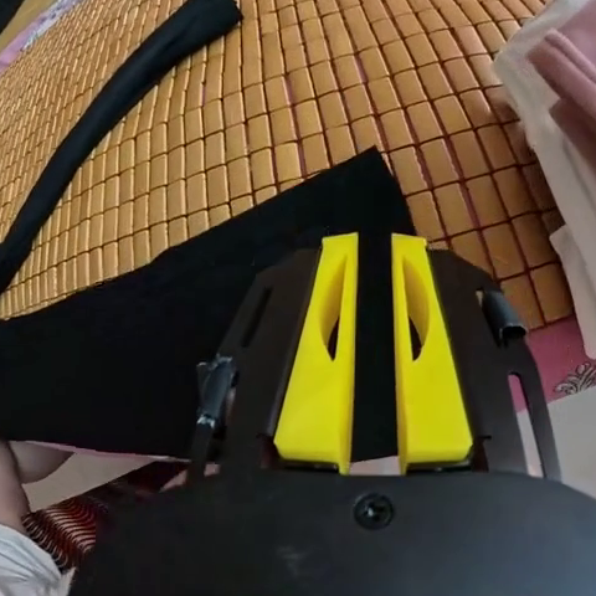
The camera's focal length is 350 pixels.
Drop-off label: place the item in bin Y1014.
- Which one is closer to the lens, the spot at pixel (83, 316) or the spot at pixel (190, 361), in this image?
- In the comparison between the spot at pixel (83, 316) and the spot at pixel (190, 361), the closer to the camera is the spot at pixel (190, 361).
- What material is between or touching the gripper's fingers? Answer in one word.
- Fabric
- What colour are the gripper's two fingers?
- Bright yellow
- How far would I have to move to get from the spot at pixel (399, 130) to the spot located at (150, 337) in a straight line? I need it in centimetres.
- The spot located at (150, 337) lies at a distance from the spot at pixel (399, 130) of about 27.9 centimetres.
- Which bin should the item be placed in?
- Bin Y1014
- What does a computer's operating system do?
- It manages the computer's hardware and lets other programs run on it.
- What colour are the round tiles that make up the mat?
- The mat's tiles are not round; they are roughly rectangular and tan.
